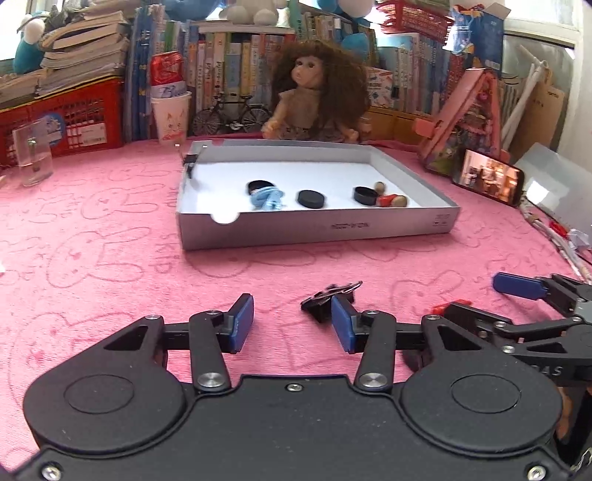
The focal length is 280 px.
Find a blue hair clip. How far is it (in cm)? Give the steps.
Location: (268, 197)
Opposite edges: (250, 199), (281, 199)
Apparent size = 281 - 250 = 31 px
Physical size ~ 3.2 cm
Depth = focal length * physical size / apparent size = 280 * 3.2 / 31 = 28.9 cm
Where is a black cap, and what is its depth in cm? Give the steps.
Location: (311, 199)
Opposite edges: (297, 197), (324, 201)
Apparent size = sqrt((324 - 297)**2 + (201 - 197)**2) = 27 px
Physical size ~ 3.1 cm
Depth = focal length * physical size / apparent size = 280 * 3.1 / 27 = 32.1 cm
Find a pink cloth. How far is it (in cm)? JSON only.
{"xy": [91, 256], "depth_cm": 19.4}
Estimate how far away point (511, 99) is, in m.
0.580
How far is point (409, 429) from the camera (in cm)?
4.2
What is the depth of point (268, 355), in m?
0.150
